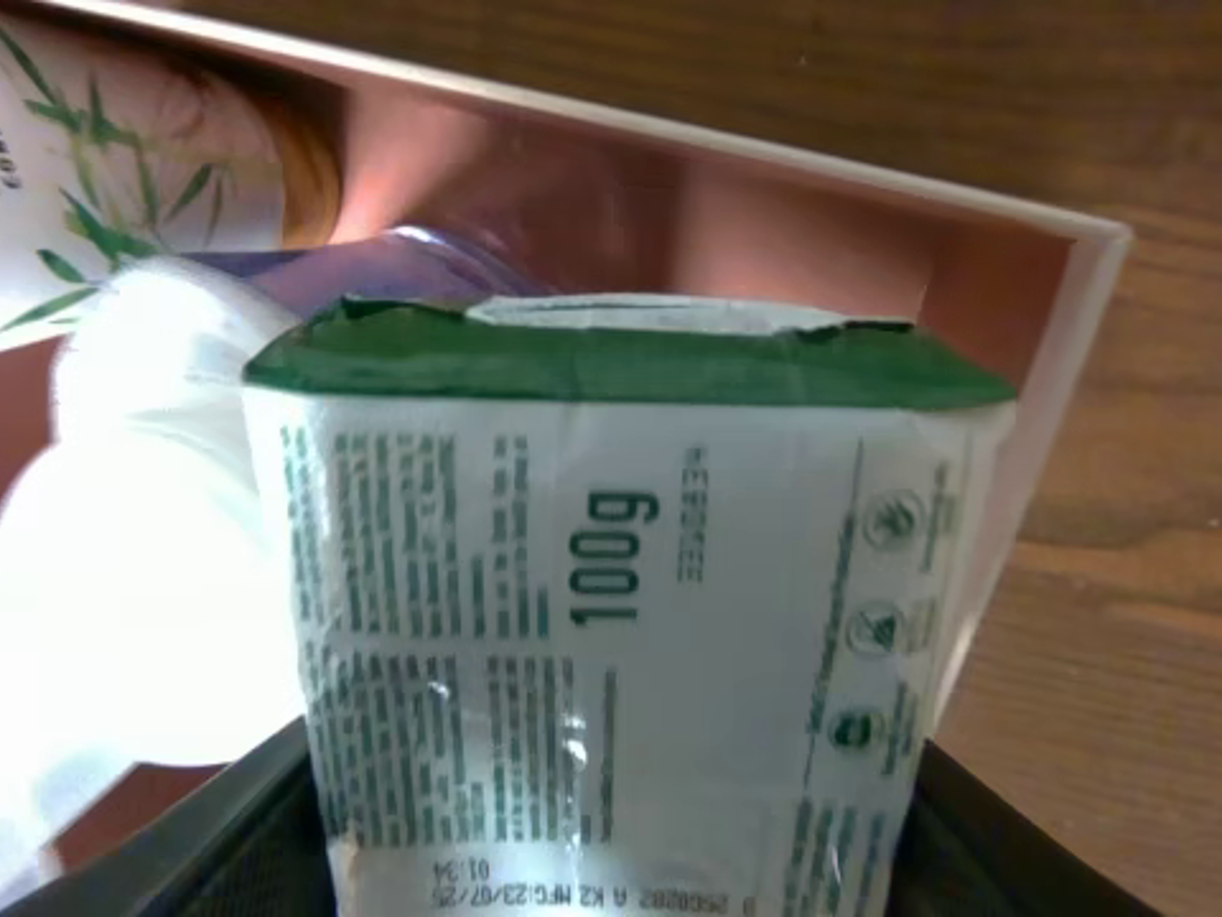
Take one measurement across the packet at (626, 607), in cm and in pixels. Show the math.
Real span ~ 4.8 cm
Edges: (294, 607), (953, 607)
Span in pixels = 953 - 294 = 659 px
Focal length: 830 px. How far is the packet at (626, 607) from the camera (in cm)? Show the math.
Distance from the camera = focal length * real span / span in pixels = 830 * 4.8 / 659 = 6.0 cm
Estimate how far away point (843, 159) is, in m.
0.177
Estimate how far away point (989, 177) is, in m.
0.172
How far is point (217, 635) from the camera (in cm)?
9.4
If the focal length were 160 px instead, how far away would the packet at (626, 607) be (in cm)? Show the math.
Distance from the camera = focal length * real span / span in pixels = 160 * 4.8 / 659 = 1.2 cm
